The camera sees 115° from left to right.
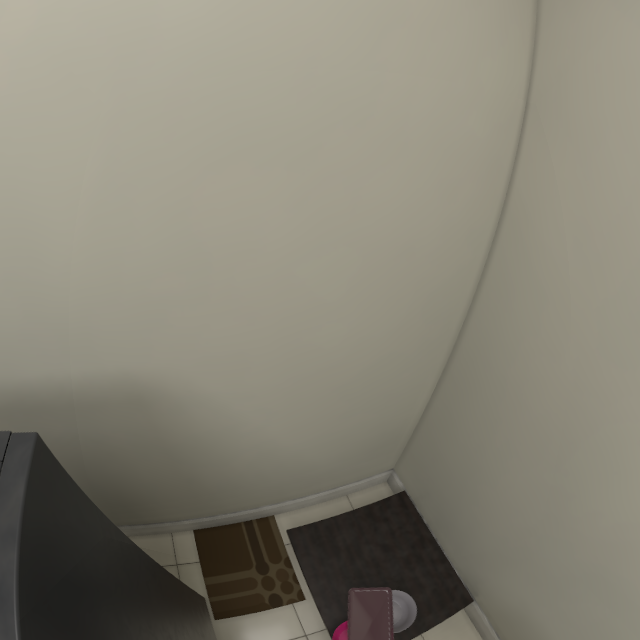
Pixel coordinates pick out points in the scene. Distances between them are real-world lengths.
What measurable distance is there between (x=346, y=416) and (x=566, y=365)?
0.65m

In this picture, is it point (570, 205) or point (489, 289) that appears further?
point (489, 289)

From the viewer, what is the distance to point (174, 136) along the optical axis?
0.40 metres

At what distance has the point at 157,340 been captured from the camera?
58.4 cm

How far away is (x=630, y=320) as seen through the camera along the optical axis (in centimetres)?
43.5

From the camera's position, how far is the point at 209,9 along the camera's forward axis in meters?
0.30

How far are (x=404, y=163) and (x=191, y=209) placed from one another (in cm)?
41.1

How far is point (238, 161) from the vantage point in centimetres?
46.4

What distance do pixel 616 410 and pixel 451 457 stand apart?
2.084 feet

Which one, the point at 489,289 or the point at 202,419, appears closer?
the point at 202,419

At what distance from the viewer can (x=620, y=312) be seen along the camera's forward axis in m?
0.46

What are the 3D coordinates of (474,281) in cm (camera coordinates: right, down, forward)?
(44.3, -11.0, 83.9)

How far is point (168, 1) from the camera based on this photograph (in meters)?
0.27

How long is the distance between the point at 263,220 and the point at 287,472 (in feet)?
2.86

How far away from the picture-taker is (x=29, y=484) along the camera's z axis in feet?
0.60

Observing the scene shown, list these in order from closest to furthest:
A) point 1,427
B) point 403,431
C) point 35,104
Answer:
point 35,104, point 1,427, point 403,431

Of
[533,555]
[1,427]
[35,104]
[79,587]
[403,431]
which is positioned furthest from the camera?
[403,431]

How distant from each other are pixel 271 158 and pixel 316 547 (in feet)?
4.01

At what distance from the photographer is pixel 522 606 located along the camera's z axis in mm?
599

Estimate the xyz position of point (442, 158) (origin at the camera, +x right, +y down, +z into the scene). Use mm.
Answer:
(261, -344, 587)

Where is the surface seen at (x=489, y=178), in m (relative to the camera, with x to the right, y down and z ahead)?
(0.418, -0.349, 0.658)

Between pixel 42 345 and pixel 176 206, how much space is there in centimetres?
40.8

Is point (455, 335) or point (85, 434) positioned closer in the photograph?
point (85, 434)
